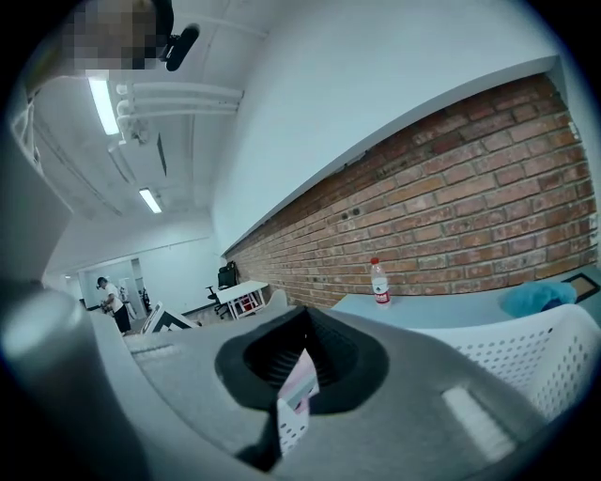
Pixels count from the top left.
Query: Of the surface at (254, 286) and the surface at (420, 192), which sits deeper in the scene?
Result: surface at (254, 286)
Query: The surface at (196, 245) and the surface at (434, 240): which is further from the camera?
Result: surface at (196, 245)
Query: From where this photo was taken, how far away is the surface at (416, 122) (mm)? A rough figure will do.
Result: 371
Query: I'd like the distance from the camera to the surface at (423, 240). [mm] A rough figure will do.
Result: 468
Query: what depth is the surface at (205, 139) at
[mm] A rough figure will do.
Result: 1805
